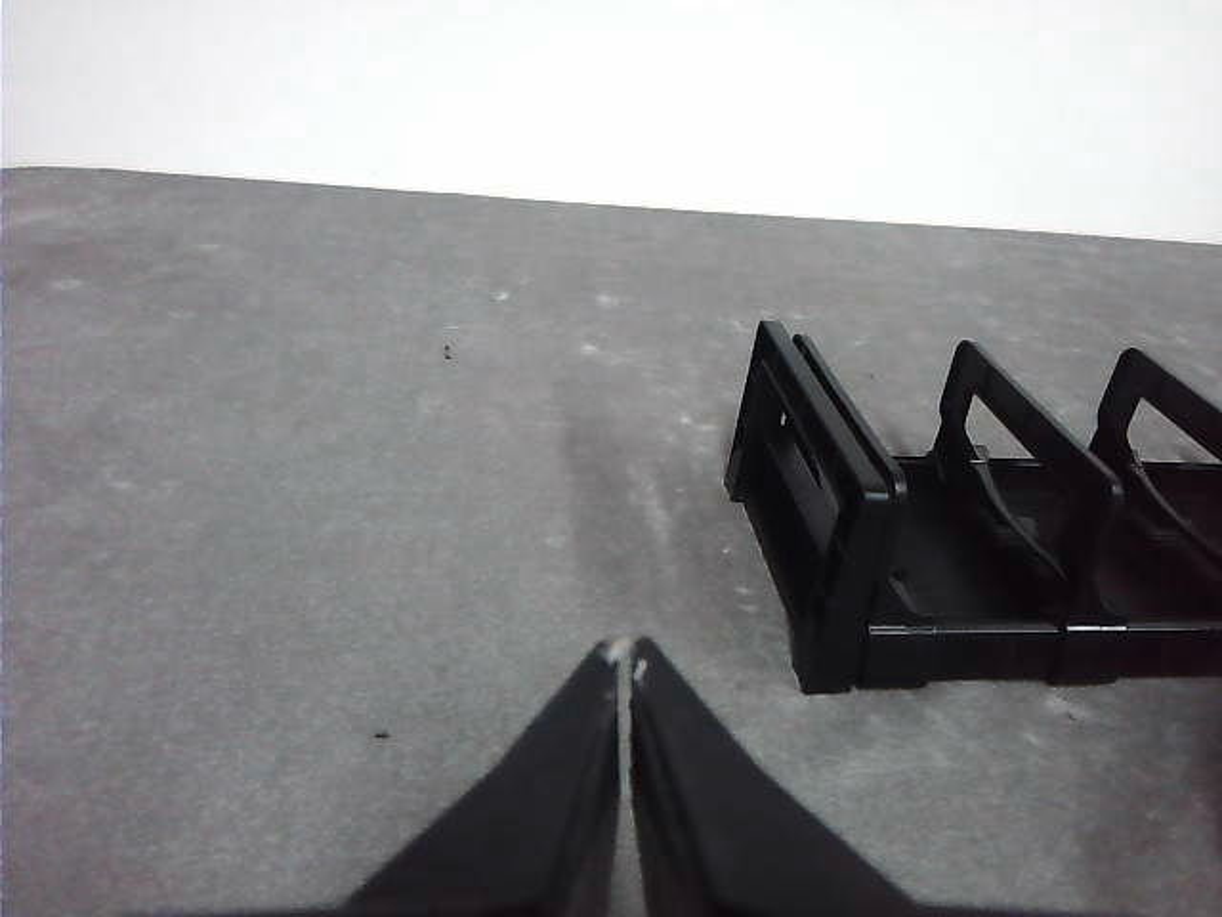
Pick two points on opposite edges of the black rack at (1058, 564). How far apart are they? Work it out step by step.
True size ≈ 12.7 cm
Opposite edges: (973, 344), (973, 677)
Apparent size = 677 − 344 = 333 px
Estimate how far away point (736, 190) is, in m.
0.711
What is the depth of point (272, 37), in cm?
61.8
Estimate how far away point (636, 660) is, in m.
0.113
